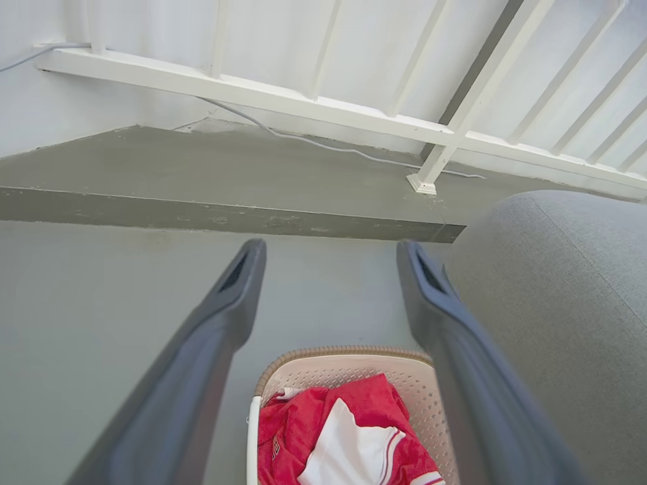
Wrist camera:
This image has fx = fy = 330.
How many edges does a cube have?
12 edges

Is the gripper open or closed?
The gripper is open.

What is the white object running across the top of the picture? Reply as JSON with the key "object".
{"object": "railing"}

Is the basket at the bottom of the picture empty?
No, there is red and white fabric in it.

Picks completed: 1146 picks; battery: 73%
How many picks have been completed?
1146 picks

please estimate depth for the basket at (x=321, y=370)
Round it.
0.44m

